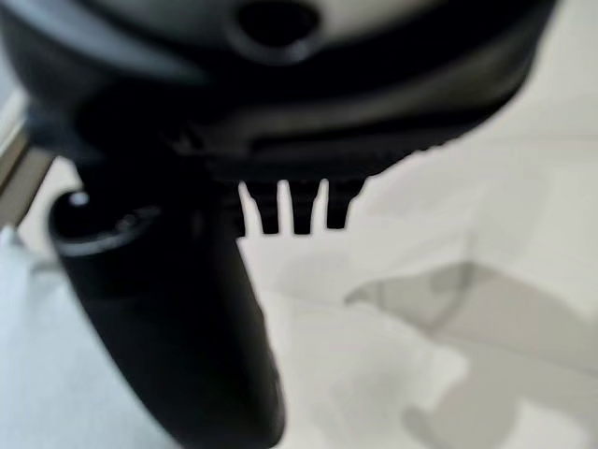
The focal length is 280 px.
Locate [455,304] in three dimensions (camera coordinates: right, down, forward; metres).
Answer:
(0.125, 0.055, 0.224)

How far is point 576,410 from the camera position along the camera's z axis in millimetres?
167

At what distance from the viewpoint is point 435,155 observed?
29.2 cm

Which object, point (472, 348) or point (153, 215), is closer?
point (153, 215)

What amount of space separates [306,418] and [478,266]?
0.667 feet

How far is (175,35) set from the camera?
0.140 feet

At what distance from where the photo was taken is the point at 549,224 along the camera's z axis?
0.209 m

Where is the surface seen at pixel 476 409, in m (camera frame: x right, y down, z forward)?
(0.121, 0.117, 0.190)

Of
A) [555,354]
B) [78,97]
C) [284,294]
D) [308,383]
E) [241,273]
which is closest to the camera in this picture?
[78,97]

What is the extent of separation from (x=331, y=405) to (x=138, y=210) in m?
0.255

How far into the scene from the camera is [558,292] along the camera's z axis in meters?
0.192

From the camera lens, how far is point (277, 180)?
7.3 cm

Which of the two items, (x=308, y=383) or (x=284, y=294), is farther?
(x=284, y=294)

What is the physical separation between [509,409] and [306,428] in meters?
0.164

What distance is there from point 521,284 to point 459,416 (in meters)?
0.103

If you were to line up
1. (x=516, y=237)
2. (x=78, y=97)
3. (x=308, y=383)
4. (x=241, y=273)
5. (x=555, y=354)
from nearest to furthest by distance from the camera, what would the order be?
(x=78, y=97), (x=241, y=273), (x=555, y=354), (x=516, y=237), (x=308, y=383)

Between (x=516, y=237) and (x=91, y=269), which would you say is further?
(x=516, y=237)

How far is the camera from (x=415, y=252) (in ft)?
0.864

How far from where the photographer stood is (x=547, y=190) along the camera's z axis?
8.60 inches

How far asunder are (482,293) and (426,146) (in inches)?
7.86

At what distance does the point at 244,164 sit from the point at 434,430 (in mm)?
232

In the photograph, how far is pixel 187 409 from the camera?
0.091m

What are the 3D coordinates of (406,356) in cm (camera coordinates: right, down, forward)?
(8.9, 9.9, 23.1)
